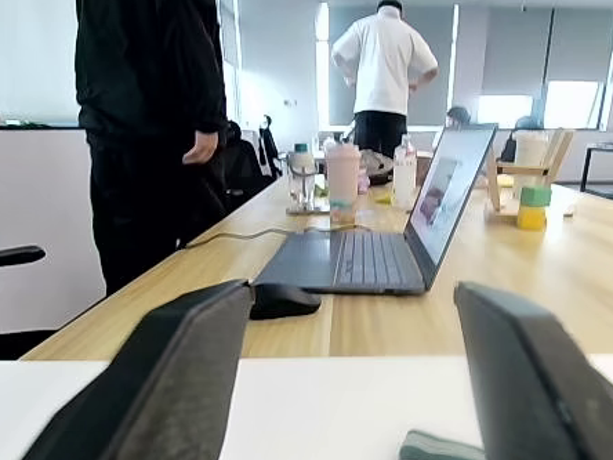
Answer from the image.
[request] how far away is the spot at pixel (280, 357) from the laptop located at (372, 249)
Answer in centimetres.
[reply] 32.8
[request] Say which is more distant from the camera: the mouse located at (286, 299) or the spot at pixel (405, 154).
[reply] spot at pixel (405, 154)
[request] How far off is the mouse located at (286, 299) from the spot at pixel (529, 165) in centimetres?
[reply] 75.3
